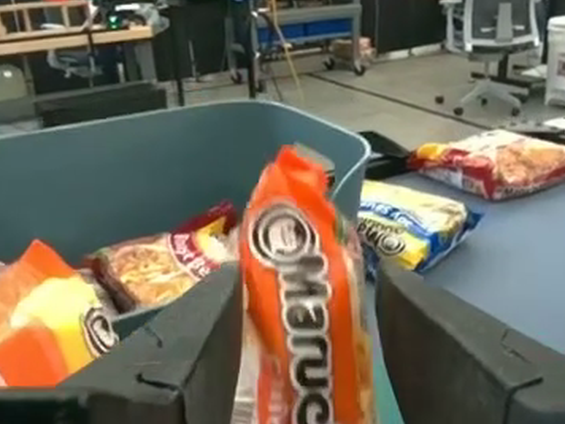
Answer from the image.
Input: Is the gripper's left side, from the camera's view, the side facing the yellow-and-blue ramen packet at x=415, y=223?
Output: no
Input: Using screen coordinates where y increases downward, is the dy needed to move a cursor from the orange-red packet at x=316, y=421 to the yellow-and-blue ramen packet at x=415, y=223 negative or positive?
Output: negative
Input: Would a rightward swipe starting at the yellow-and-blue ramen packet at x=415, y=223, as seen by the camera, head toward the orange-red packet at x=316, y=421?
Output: no
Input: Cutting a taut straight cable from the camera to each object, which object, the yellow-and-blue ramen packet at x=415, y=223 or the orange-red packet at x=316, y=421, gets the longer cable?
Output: the yellow-and-blue ramen packet
